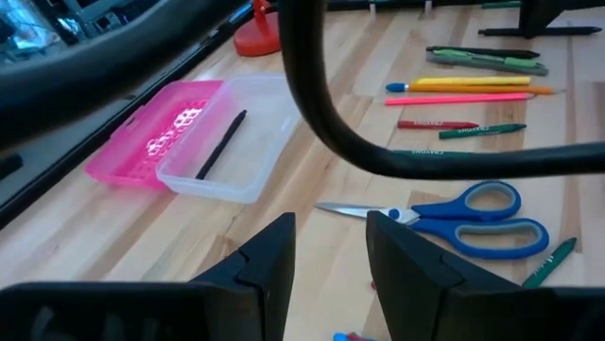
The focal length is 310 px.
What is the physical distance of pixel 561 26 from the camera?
429 mm

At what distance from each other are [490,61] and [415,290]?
0.448 m

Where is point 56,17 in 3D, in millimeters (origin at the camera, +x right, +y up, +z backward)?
(-2255, 1415, -2753)

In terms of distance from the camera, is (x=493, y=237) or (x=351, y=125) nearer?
(x=493, y=237)

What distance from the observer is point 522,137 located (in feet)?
1.045

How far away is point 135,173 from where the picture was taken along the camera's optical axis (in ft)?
1.391

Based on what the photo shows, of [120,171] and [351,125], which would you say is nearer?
[351,125]

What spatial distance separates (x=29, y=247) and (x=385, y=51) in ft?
1.876

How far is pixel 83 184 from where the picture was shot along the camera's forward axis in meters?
0.442

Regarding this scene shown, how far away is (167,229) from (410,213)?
26.2cm

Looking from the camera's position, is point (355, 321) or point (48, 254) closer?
point (355, 321)

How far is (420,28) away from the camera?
0.528m

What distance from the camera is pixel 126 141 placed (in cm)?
46.0

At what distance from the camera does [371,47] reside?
1.707ft

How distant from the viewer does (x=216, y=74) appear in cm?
58.8

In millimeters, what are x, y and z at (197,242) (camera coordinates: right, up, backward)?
(-114, -72, -323)

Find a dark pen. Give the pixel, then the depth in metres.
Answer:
(219, 145), 0.409 metres

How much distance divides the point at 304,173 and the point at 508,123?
9.16 inches
